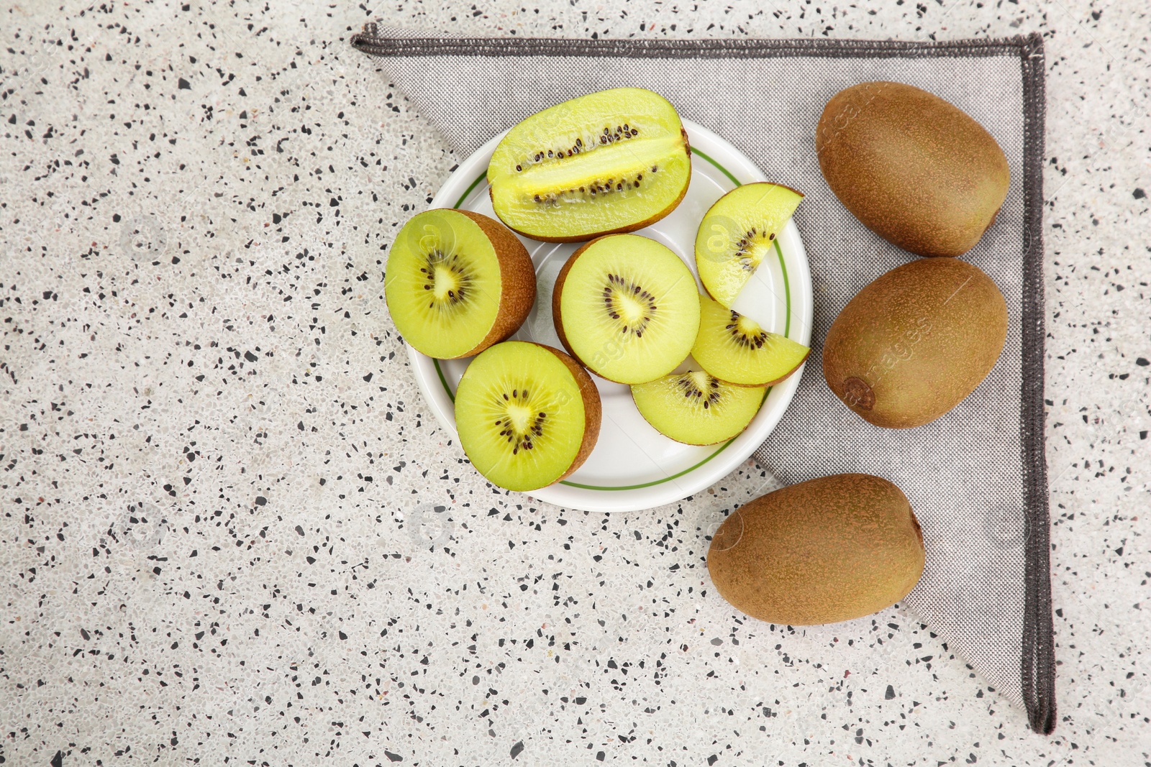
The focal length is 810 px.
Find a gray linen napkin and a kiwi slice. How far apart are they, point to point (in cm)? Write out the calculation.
Gray linen napkin: at (819, 433), depth ≈ 26.6 cm
Kiwi slice: at (592, 166), depth ≈ 24.7 cm
Gap across the image ≈ 11.1 cm
Depth gap = 26.6 - 24.7 = 1.9 cm
Distance = √(gap across the image² + depth gap²) = √(11.1² + 1.9²) = 11.3 cm
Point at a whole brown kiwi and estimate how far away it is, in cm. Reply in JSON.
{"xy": [819, 552], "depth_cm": 23.9}
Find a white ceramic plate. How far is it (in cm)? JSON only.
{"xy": [625, 430], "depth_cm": 26.4}
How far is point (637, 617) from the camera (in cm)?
27.8
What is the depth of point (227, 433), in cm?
28.1
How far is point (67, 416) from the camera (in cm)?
28.3
